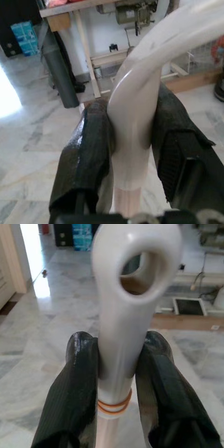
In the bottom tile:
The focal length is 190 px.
The surface at 214,388 and the surface at 110,353: which one is nearer to the camera?
1. the surface at 214,388 2. the surface at 110,353
2
Which one is more distant from the lens: the surface at 110,339 or the surface at 210,385?
1. the surface at 210,385 2. the surface at 110,339
1
Tell me the distance between the camera and the surface at 145,349.
1. 6 inches 2. 3 inches 3. 12 inches
2
Which is closer: the surface at 32,350, the surface at 198,398?
1. the surface at 198,398 2. the surface at 32,350
1
Estimate the distance that separates the surface at 210,385 and the surface at 198,398.
1. 110 inches 2. 68 inches 3. 43 inches
3
I need the actual distance from the surface at 32,350 to the surface at 214,388, not the on-screen one.
1. 5 inches 2. 10 inches 3. 40 inches 4. 20 inches
3
